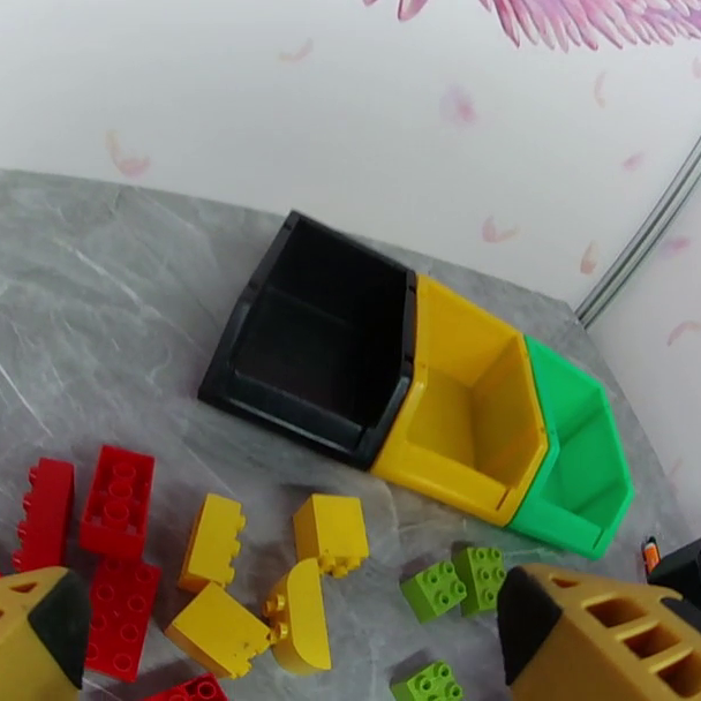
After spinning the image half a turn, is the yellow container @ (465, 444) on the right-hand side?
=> no
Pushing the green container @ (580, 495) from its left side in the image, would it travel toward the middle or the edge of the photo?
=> the edge
